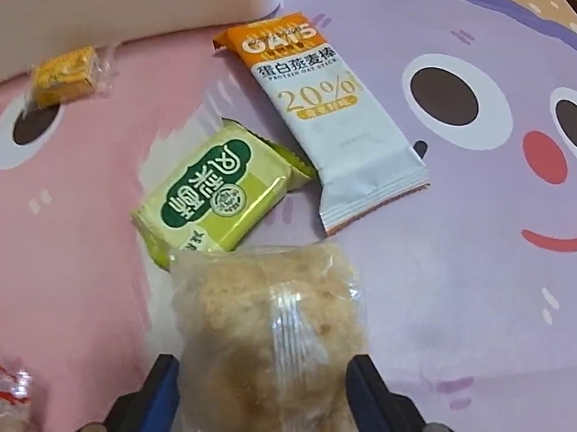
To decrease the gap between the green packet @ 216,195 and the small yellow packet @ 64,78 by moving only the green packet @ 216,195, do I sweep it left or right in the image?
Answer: left
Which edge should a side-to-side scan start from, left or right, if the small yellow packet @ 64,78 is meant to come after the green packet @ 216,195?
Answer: right
